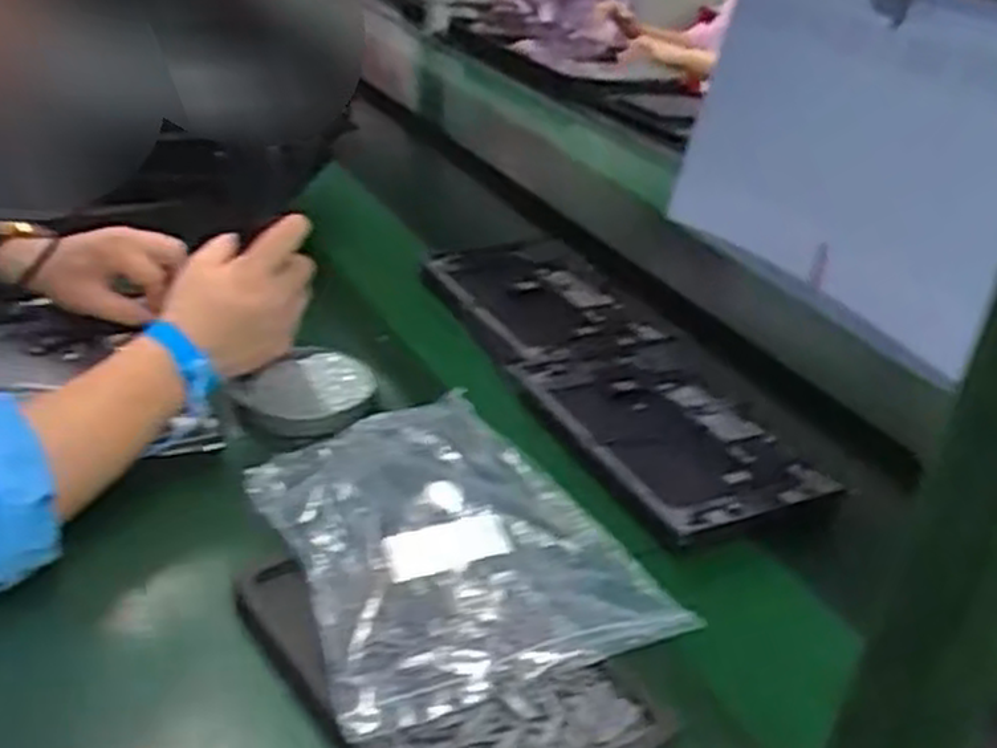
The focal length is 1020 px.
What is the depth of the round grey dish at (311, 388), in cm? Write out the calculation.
Edge pixels: (247, 424), (366, 363)
Physical size ≈ 10.8 cm
Apparent size = √((366 − 247)² + (424 − 363)²) = 134 px
Depth = focal length × physical size ÷ apparent size = 1020 × 10.8 ÷ 134 = 82.2 cm
